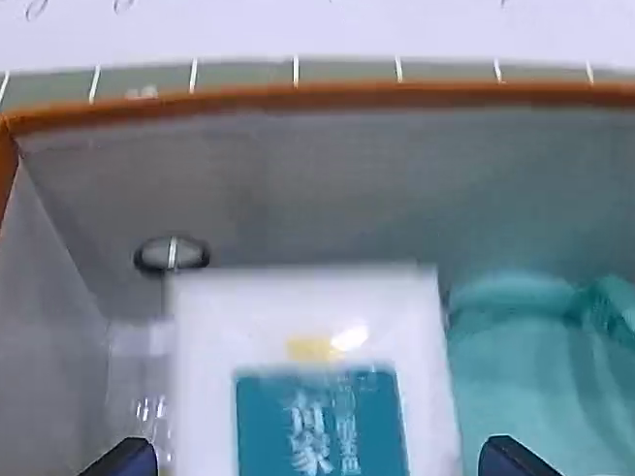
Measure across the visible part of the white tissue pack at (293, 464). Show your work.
True size ≈ 5.3 cm
Edge pixels: (173, 467), (459, 461)
Apparent size = √((459 − 173)² + (467 − 461)²) = 286 px
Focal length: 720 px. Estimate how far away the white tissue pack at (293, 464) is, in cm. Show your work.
Depth = focal length × true size / apparent size = 720 × 5.3 / 286 = 13.3 cm
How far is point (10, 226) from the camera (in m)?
0.151
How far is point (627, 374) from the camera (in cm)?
19.9
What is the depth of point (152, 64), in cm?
31.4
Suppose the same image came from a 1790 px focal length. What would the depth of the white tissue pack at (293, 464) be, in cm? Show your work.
Depth = focal length × true size / apparent size = 1790 × 5.3 / 286 = 33.2 cm
